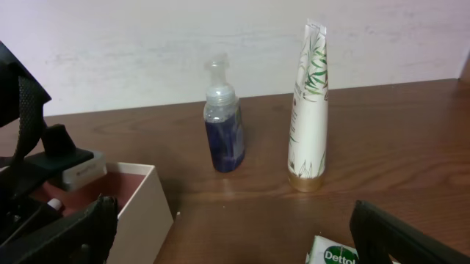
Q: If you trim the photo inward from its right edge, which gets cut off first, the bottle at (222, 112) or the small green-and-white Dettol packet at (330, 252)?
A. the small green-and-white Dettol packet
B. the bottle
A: A. the small green-and-white Dettol packet
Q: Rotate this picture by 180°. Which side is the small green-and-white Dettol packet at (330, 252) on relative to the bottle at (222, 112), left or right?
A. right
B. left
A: B. left
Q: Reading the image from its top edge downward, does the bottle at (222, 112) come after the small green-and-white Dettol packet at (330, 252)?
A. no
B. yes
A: A. no
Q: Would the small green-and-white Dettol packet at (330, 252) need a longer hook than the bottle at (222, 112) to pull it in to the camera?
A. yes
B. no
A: B. no
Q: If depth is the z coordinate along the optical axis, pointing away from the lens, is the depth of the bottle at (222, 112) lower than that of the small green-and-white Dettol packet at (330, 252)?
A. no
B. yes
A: A. no
